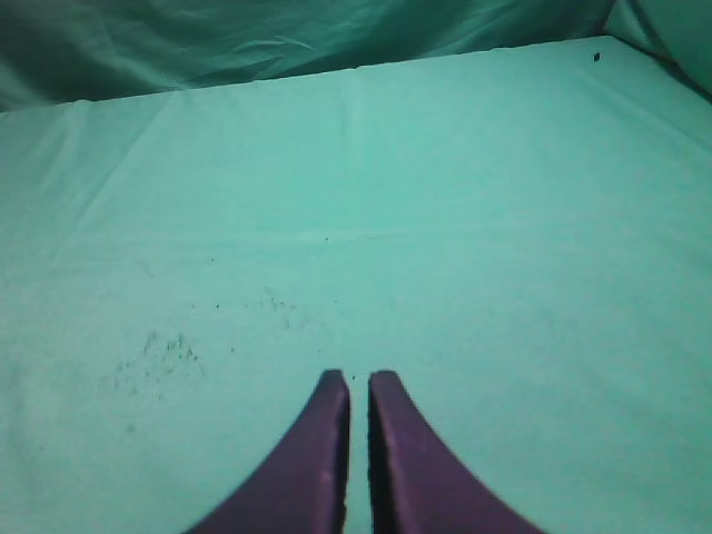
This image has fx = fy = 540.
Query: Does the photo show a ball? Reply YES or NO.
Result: NO.
Query: Work out which of point (510, 438) and point (683, 90) is closer to the camera. Reply in plain English.
Result: Point (510, 438) is closest.
Query: Please report the distance between the lens and the cloth at (161, 354). Reply in plain English.
Result: That's 33 centimeters.
Query: I'm trying to tell which is farther from the camera, point (156, 343) or point (611, 77). Reply in plain English.
Result: The farther one is point (611, 77).
